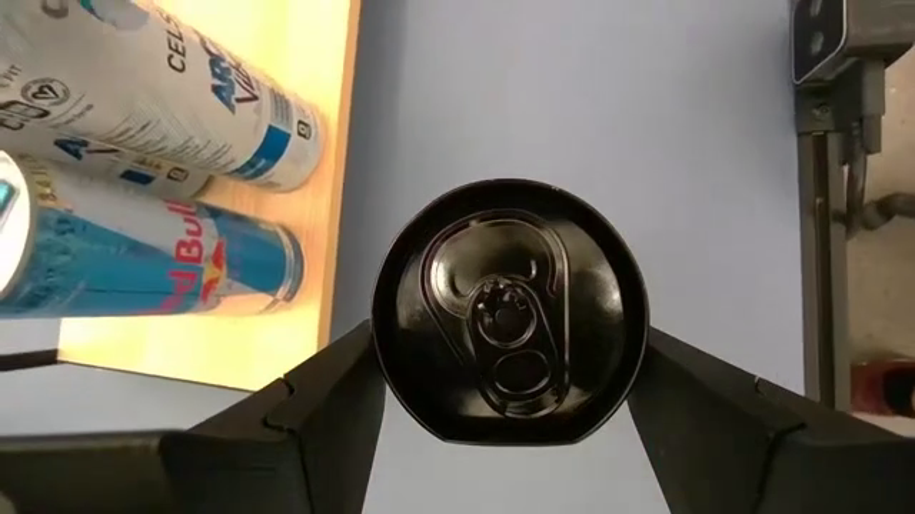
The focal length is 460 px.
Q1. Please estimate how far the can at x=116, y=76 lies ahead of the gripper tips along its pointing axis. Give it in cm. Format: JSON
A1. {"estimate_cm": 5.7}

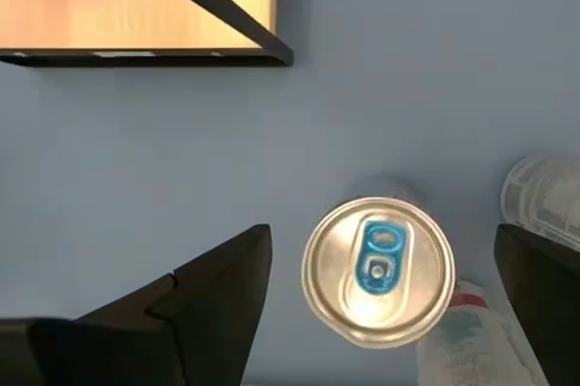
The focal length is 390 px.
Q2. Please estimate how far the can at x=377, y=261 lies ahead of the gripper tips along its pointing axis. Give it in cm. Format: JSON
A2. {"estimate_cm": 0.6}

